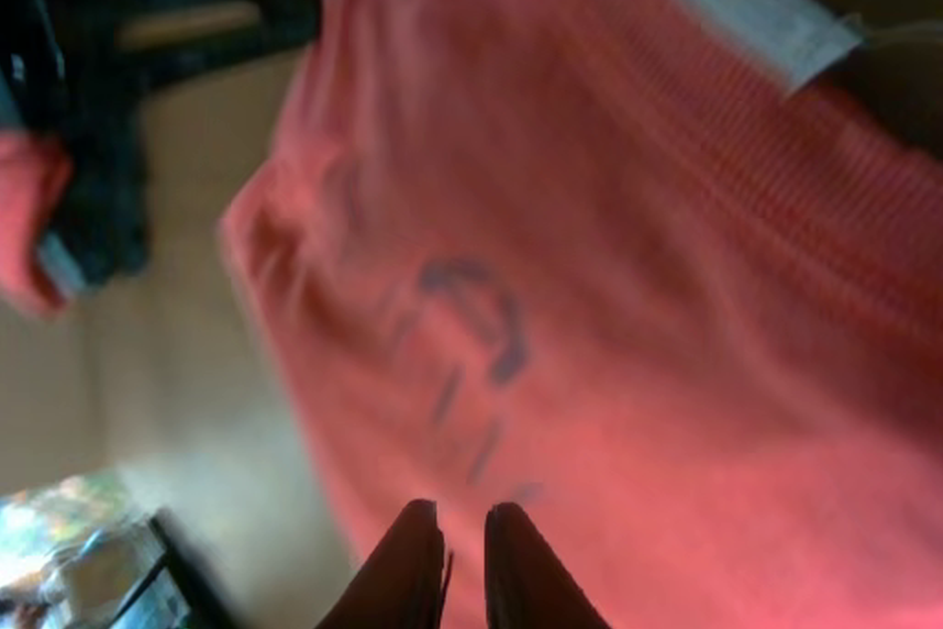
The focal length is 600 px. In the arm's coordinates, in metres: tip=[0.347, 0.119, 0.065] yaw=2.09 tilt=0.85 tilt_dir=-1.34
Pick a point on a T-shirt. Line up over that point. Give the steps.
T-shirt: pixel (646, 310)
Where the gripper would land: (681, 415)
Offset right in the image ≈ -0.012 m
Offset up in the image ≈ 0.024 m
Image right, in the arm's axes = (cos(yaw), sin(yaw)) = (cos(2.09), sin(2.09)) = (-0.496, 0.868)
Image up, in the arm's axes = (-sin(yaw), cos(yaw)) = (-0.868, -0.496)
Move = offset right × image right + offset up × image up = -0.012 × (-0.496, 0.868) + 0.024 × (-0.868, -0.496) = (-0.015, -0.022) m
Goal = tip + move = (0.347, 0.119) + (-0.015, -0.022) = (0.332, 0.097) m
Length of the move = √((-0.015)² + (-0.022)²) = 0.027 m
Lined up before the move (within 0.02 m)? 0.027 ≥ 0.02, so no
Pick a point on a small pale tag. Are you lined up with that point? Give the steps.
Small pale tag: pixel (786, 30)
Where the gripper would land: (681, 415)
Offset right in the image ≈ 0.013 m
Offset up in the image ≈ 0.083 m
Image right, in the arm's axes = (cos(yaw), sin(yaw)) = (cos(2.09), sin(2.09)) = (-0.496, 0.868)
Image up, in the arm's axes = (-sin(yaw), cos(yaw)) = (-0.868, -0.496)
Move = offset right × image right + offset up × image up = 0.013 × (-0.496, 0.868) + 0.083 × (-0.868, -0.496) = (-0.078, -0.030) m
Goal = tip + move = (0.347, 0.119) + (-0.078, -0.030) = (0.269, 0.089) m
Length of the move = √((-0.078)² + (-0.030)²) = 0.084 m
Lined up (within 0.02 m)? 0.084 ≥ 0.02, so no
